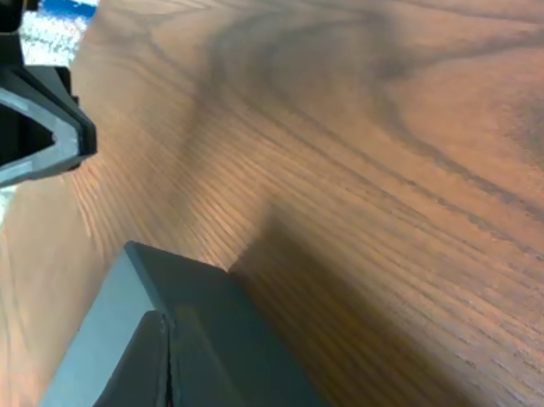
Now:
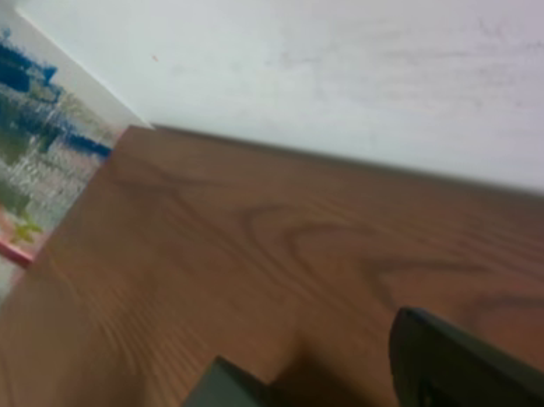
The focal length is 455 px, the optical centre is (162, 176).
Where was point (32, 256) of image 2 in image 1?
hidden
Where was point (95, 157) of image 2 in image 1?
[81, 20]
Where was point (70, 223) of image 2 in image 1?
hidden
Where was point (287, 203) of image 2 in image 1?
[264, 11]
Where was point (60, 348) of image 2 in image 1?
[49, 239]
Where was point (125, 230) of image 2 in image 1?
[103, 96]
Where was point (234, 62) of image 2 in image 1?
out of view
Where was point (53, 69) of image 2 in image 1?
out of view
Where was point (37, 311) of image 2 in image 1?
[35, 201]
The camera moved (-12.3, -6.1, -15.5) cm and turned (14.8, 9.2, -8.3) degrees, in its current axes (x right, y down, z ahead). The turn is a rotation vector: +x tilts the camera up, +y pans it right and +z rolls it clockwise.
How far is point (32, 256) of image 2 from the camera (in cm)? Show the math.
Match in image 1: hidden, so can't triangulate
Estimated depth ≈ 106.1 cm
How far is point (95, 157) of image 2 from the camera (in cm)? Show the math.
Match in image 1: (81, 20)
Lens distortion: small
Without the rotation = (81, 20) rotated by (-14.8, -9.2, 8.3) degrees = (25, 125)
Shift in x = 25 − 95 = -70 px
Pixels from centre = 25 − 162 = -137 px
Depth = (focal length × move right − pixels from centre × move ahead) ÷ shift = (455 × (-12.3) − (-137) × (-15.5)) ÷ (-70) = (-5596.5 − 2123.5) ÷ (-70) = -7720 ÷ (-70) = 110.3 cm
